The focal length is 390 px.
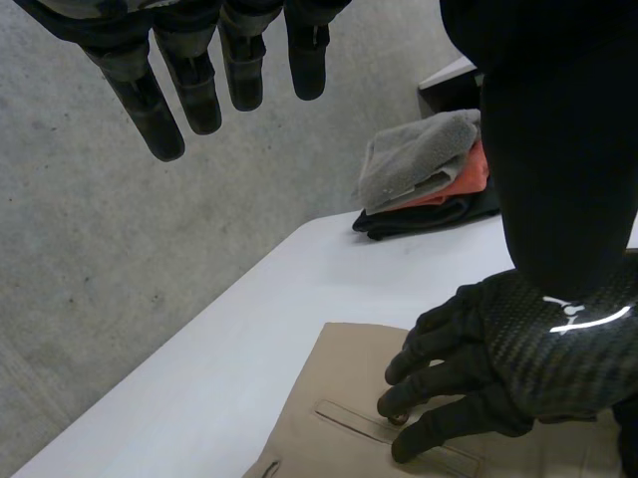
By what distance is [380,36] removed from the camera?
1.461 meters

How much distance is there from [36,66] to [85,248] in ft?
0.936

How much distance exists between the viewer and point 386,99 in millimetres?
1443

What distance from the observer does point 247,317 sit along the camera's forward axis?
64.0 cm

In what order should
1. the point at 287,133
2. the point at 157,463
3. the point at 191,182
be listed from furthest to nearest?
the point at 287,133 > the point at 191,182 > the point at 157,463

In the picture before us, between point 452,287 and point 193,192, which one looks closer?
point 452,287

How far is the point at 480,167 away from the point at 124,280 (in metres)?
0.598

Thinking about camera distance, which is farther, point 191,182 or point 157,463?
point 191,182

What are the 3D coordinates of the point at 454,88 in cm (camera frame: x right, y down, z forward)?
(60.8, -70.1, 176.5)

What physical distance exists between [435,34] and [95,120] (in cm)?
177.7

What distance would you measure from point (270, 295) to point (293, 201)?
37.2cm

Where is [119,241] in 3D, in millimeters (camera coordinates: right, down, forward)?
(-338, -1, 656)

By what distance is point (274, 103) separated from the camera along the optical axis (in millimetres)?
983

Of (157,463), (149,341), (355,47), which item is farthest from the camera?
(355,47)

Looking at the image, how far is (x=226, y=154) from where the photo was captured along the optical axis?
33.44 inches

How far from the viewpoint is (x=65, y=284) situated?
23.14 inches

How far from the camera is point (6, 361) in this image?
20.69 inches

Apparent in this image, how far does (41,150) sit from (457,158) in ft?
2.021

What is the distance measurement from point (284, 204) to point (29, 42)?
0.562 m

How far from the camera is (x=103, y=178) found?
0.647 metres

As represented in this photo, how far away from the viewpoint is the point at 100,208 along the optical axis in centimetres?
63.8

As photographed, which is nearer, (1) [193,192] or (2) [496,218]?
(2) [496,218]

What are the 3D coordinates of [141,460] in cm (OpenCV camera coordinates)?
(-19.6, 23.9, 42.4)
